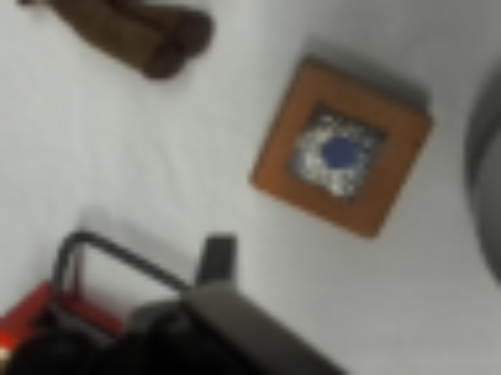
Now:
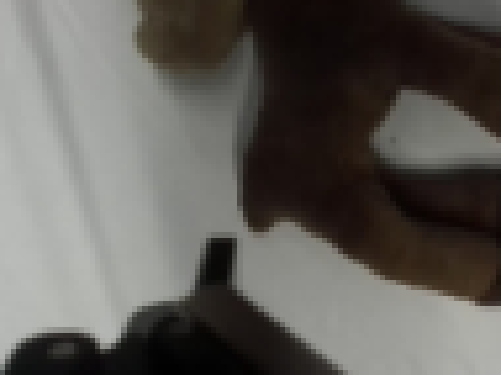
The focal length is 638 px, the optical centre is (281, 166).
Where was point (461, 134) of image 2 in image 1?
out of view
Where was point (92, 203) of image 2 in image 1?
out of view
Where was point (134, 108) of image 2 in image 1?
out of view
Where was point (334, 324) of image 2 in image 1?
[75, 101]
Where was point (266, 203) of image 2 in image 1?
out of view
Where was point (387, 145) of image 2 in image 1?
out of view
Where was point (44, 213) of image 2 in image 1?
out of view
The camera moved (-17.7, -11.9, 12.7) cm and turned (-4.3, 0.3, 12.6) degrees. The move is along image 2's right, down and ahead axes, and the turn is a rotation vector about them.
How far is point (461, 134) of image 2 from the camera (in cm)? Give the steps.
In image 1: out of view, so can't triangulate
Depth by eye ≈ 27.5 cm
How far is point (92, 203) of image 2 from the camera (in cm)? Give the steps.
In image 1: out of view, so can't triangulate
Depth by eye ≈ 28.6 cm
